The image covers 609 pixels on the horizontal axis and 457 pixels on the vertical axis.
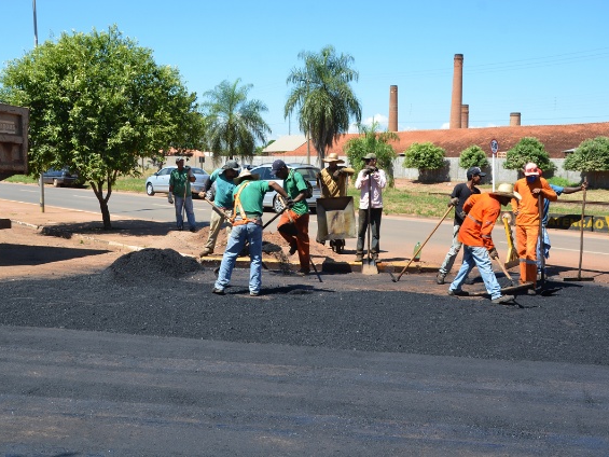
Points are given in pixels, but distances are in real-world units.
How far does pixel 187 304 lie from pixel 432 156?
42652mm

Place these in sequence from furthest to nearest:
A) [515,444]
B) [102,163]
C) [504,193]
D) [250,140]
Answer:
[250,140] > [102,163] > [504,193] > [515,444]

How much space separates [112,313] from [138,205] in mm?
19842

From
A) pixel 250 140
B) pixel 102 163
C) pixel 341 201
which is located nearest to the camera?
pixel 341 201

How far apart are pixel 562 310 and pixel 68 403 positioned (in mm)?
5796

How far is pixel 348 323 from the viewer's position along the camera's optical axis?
797 centimetres

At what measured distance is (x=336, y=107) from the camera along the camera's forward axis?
1656 inches

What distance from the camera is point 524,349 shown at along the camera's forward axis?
7.13 meters

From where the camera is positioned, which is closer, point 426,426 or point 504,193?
point 426,426

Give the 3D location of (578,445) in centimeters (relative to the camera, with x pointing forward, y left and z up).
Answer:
(476, -173, -137)

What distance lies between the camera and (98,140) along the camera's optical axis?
637 inches

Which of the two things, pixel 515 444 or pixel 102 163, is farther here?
pixel 102 163

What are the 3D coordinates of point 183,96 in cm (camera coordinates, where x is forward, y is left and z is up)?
(1735, 278, 304)

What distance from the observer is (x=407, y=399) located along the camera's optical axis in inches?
221

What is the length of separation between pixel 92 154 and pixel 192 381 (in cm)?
1095

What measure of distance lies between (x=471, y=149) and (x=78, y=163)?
1390 inches

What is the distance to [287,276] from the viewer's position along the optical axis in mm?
11171

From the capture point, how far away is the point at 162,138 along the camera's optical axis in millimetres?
16509

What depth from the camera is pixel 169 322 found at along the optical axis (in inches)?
312

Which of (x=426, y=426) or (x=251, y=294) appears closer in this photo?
(x=426, y=426)

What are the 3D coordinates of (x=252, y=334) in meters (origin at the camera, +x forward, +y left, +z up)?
(7.51, 0.52, -1.06)

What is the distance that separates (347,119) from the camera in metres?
42.5

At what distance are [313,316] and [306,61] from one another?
115 ft
